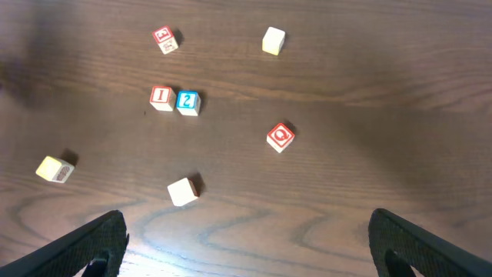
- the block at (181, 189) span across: 0.036 m
